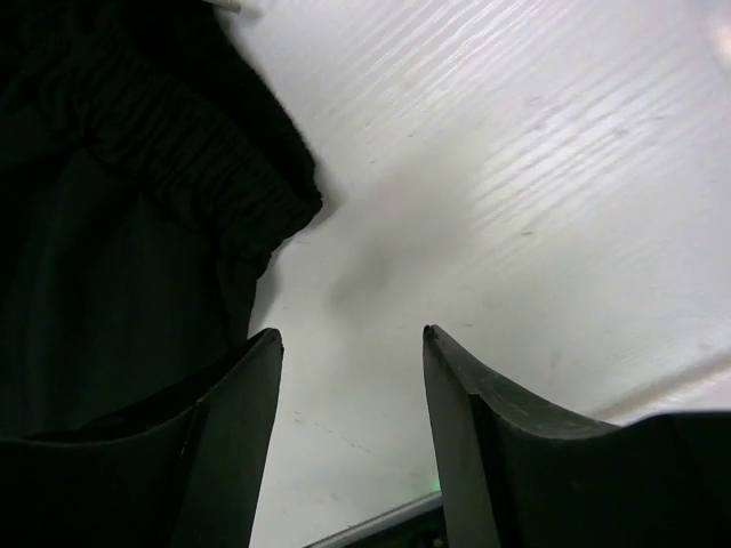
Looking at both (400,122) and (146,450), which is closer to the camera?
(146,450)

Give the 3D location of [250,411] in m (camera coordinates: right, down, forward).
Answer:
(-0.028, 0.032, 0.106)

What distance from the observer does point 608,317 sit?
18.3 cm

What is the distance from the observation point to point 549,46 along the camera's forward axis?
0.139 metres

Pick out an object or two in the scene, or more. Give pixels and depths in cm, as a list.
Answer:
- gathered waistband (171, 148): 16.8 cm

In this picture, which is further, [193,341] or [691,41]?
[193,341]

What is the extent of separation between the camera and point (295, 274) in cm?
19.0

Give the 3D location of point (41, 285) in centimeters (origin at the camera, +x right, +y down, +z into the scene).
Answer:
(-14.4, 0.4, 19.7)

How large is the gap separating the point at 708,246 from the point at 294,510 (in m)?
0.256

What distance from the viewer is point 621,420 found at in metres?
0.208

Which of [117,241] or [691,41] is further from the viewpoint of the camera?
[117,241]

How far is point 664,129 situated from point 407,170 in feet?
0.280

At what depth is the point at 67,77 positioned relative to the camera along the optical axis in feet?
0.523

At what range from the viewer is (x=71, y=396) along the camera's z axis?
0.747 ft

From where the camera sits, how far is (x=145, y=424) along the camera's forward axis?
0.237 feet

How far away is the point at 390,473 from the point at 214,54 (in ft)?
0.712

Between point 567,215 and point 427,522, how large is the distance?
19.5 centimetres

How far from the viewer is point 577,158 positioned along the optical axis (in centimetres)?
15.4
